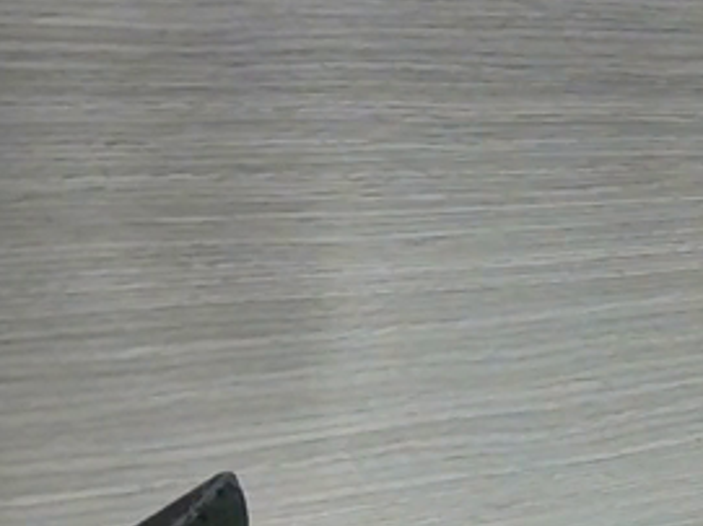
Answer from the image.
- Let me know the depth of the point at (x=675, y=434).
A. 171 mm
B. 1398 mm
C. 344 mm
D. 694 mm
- C. 344 mm
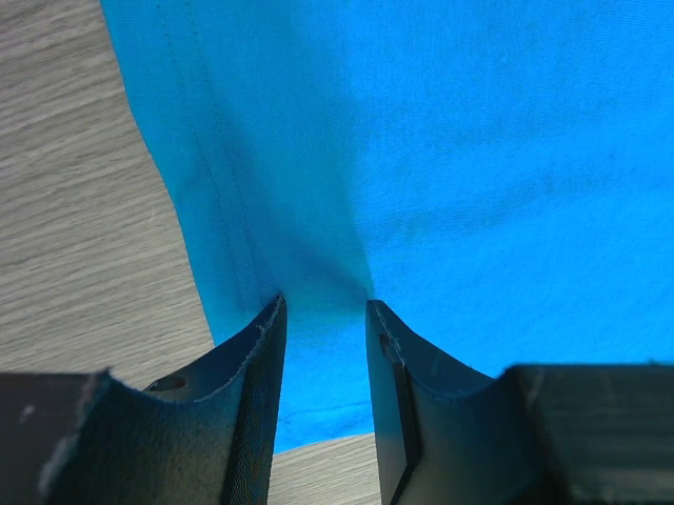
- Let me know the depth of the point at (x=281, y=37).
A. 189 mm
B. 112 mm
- B. 112 mm
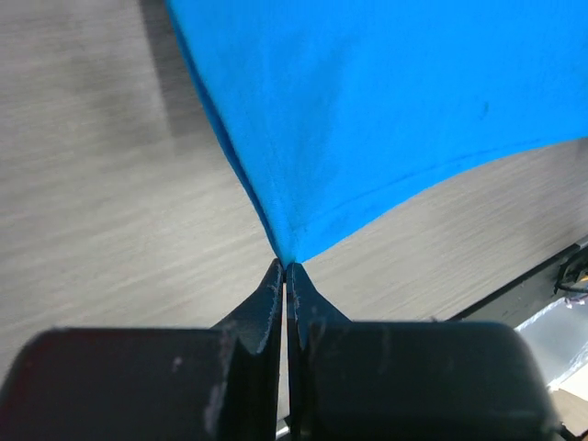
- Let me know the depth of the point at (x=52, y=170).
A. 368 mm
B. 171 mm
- B. 171 mm
